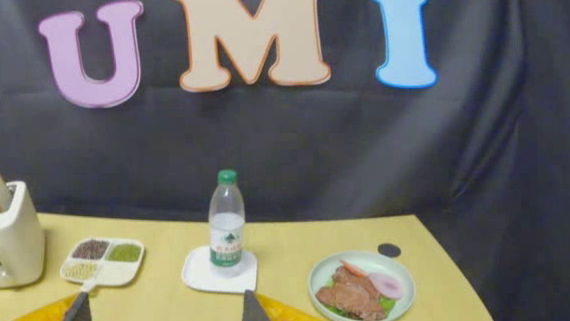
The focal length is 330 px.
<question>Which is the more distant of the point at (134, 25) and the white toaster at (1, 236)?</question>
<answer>The point at (134, 25) lies farther out.</answer>
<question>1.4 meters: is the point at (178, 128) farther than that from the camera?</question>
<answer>No</answer>
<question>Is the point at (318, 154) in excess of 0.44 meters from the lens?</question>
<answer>Yes</answer>
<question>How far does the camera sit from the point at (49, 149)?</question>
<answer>That's 0.690 meters.</answer>
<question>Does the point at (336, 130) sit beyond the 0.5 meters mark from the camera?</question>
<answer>Yes</answer>
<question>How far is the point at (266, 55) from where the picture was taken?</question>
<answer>The point at (266, 55) sits about 0.694 meters away.</answer>
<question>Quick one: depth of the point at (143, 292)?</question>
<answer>The depth is 0.497 meters.</answer>
